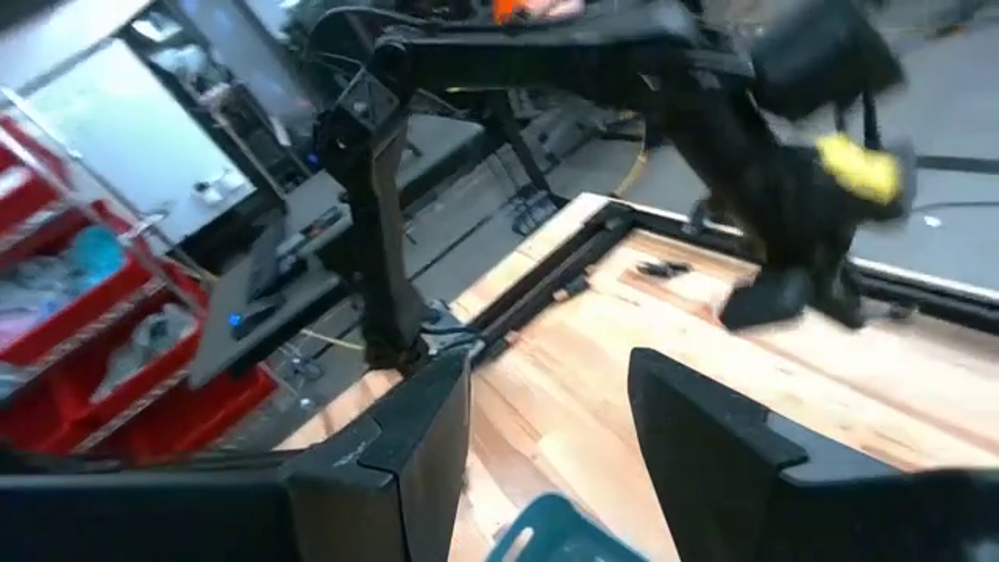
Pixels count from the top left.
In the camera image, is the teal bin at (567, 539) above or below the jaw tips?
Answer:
below
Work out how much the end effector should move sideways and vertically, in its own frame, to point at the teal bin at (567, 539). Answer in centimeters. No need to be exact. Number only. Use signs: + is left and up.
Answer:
(-4, -30)
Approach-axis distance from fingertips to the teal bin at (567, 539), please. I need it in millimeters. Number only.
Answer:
226
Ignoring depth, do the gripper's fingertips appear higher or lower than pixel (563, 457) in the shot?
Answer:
higher
